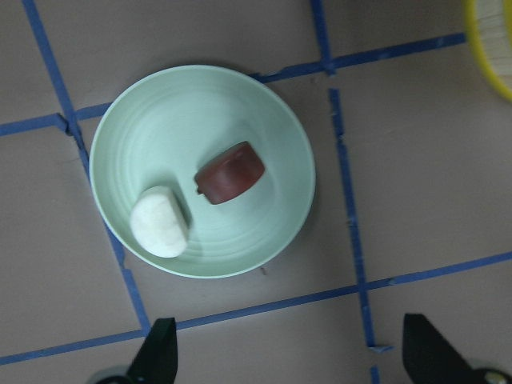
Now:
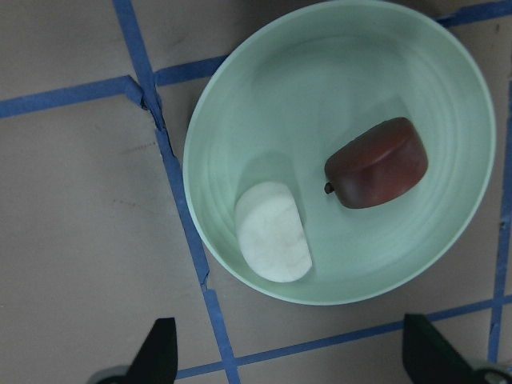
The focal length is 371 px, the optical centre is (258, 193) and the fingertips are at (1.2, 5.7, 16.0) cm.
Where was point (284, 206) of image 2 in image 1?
[159, 201]
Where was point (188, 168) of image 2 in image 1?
[94, 176]
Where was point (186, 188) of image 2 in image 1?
[94, 189]
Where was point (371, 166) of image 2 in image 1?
[216, 172]
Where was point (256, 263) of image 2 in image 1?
[143, 242]
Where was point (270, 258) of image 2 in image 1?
[153, 238]
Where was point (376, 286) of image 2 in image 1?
[244, 265]
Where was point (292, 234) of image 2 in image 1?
[167, 221]
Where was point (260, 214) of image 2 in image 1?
[142, 206]
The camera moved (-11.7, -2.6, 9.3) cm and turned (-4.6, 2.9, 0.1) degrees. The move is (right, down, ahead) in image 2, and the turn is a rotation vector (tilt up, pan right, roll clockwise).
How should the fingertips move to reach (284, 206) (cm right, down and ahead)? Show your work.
In image 1: (159, 201)
Lens distortion: small
Without the rotation = (159, 201) rotated by (4.6, -2.9, -0.1) degrees = (138, 171)
Disparity in x = 138 − 284 = -146 px
Pixels from centre = 138 − 258 = -120 px
Depth = (focal length × move right − pixels from centre × move ahead) ÷ disparity = (371 × (-11.7) − (-120) × 9.3) ÷ (-146) = (-4340.7 − (-1116)) ÷ (-146) = -3224.7 ÷ (-146) = 22.1 cm
Right of the camera = (x − centre x) × depth ÷ focal length = (284 − 258) × 22.1 ÷ 371 = 1.5 cm
Down from the camera = (y − centre y) × depth ÷ focal length = (206 − 193) × 22.1 ÷ 371 = 0.8 cm
From the fingertips = (right, down, depth) − fingertips = (1.5, 0.8, 22.1) − (1.2, 5.7, 16.0) = (0.3, -4.9, 6.1) cm
Is that point where the fingertips would close? no
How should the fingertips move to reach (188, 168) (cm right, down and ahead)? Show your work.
In image 1: (94, 176)
Lens distortion: small
Without the rotation = (94, 176) rotated by (4.6, -2.9, -0.1) degrees = (70, 146)
Disparity in x = 70 − 188 = -118 px
Pixels from centre = 70 − 258 = -188 px
Depth = (focal length × move right − pixels from centre × move ahead) ÷ disparity = (371 × (-11.7) − (-188) × 9.3) ÷ (-118) = (-4340.7 − (-1748.4)) ÷ (-118) = -2592.3 ÷ (-118) = 22.0 cm
Right of the camera = (x − centre x) × depth ÷ focal length = (188 − 258) × 22.0 ÷ 371 = -4.2 cm
Down from the camera = (y − centre y) × depth ÷ focal length = (168 − 193) × 22.0 ÷ 371 = -1.5 cm
From the fingertips = (right, down, depth) − fingertips = (-4.2, -1.5, 22.0) − (1.2, 5.7, 16.0) = (-5.4, -7.2, 6.0) cm
Is that point where the fingertips would close? no
